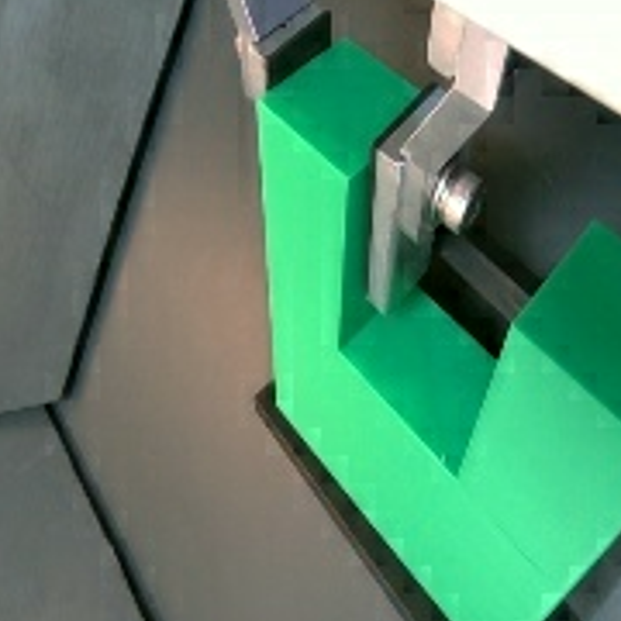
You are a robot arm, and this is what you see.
Checking: how far is the surface at (101, 477) from my camera right now? I need it in centimeters. Roughly is fine.
33 cm
What's the z-distance of the surface at (577, 543) from the camera? I need it in centimeters. Roughly is fine.
11 cm
Along the viewing direction, how far away is the surface at (377, 577)? I need it in centimeters. Roughly is fine.
18 cm
Camera distance of the surface at (412, 315)? I need it in centimeters. Roughly is fine.
15 cm
Distance from camera to the surface at (53, 343): does it exceed 67 cm? Answer yes or no.
no
What distance is the surface at (163, 539) from the camera at? I need it in centimeters. Roughly is fine.
30 cm
